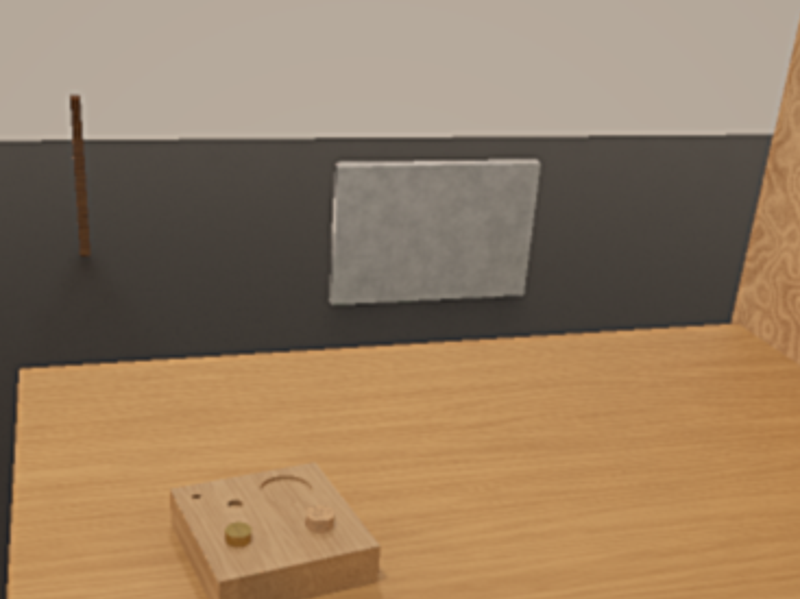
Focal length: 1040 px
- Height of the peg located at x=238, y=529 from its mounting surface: 0.008m
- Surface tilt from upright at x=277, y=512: 86 deg
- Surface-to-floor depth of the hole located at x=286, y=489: 0.003m
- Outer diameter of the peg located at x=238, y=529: 0.016m
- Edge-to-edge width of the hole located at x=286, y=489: 0.035m
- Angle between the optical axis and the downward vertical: 69 deg
